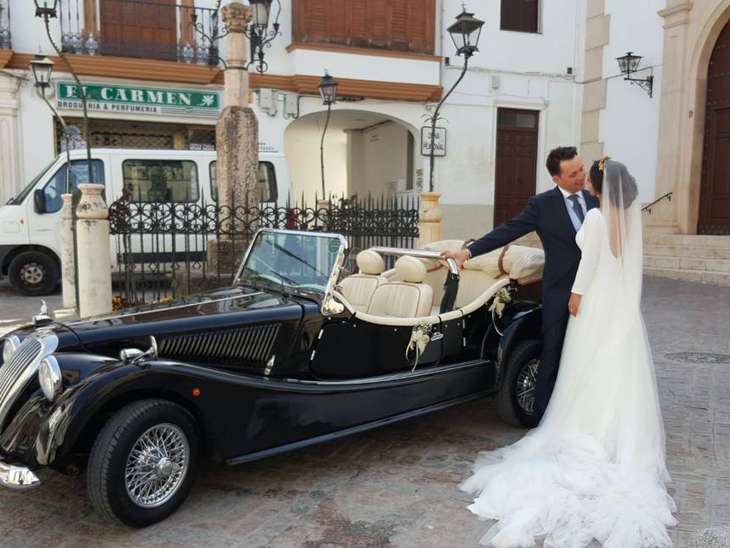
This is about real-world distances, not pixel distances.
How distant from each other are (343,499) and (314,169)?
1897 centimetres

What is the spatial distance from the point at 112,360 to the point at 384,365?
1619mm

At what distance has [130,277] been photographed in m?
8.15

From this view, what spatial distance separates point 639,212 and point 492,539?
2.09 meters

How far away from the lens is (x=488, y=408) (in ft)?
16.4

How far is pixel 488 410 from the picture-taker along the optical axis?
16.3 ft

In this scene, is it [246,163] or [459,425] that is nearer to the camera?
[459,425]

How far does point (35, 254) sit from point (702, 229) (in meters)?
13.6

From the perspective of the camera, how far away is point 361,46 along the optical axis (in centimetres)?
1519

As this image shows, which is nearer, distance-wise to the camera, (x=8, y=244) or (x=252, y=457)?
(x=252, y=457)

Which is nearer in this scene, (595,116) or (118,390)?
(118,390)

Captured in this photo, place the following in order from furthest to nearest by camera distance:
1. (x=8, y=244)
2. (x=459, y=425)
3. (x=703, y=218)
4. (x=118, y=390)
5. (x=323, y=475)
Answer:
1. (x=703, y=218)
2. (x=8, y=244)
3. (x=459, y=425)
4. (x=323, y=475)
5. (x=118, y=390)

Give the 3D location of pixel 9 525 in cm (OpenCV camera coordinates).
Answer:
(-173, 122, 312)

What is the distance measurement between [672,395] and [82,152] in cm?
951

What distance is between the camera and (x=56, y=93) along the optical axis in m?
13.3

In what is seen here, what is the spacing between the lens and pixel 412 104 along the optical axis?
629 inches

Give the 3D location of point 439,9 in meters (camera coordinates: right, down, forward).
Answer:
(1.86, -6.58, 15.94)

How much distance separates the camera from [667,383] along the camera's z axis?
554cm

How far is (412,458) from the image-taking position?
156 inches

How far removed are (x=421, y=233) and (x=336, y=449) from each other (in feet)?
13.7

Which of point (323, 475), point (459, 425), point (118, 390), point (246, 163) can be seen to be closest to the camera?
point (118, 390)

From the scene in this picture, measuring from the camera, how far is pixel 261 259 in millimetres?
4268

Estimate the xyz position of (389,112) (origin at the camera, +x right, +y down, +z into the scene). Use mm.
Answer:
(616, -3995, 15850)
